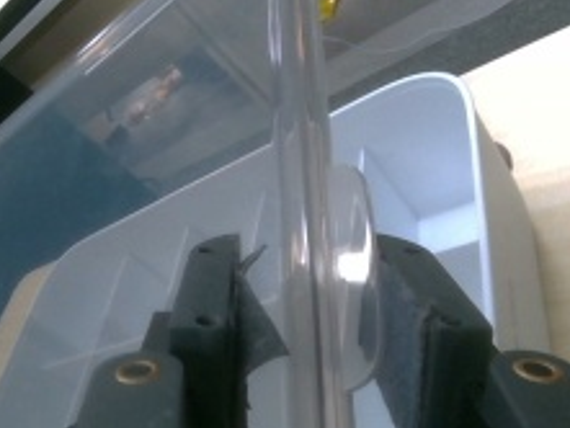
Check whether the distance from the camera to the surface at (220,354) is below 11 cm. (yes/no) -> Yes
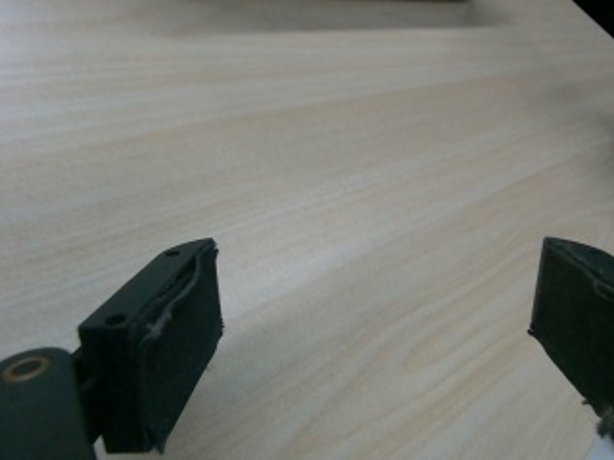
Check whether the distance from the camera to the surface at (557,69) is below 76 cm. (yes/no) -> Yes
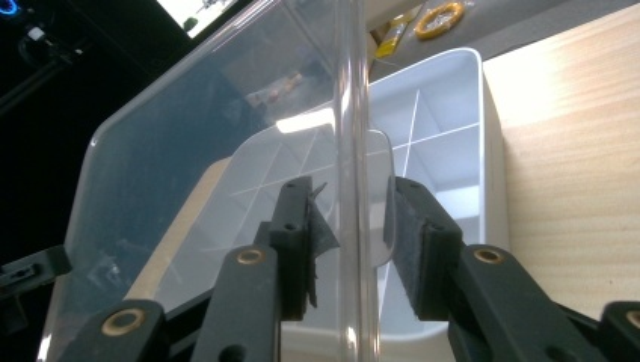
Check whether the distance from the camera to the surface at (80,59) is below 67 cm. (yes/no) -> No
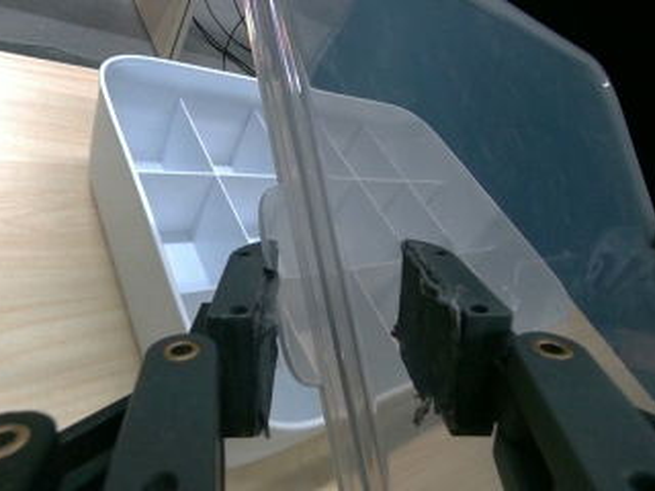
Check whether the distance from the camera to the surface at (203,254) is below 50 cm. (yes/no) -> Yes
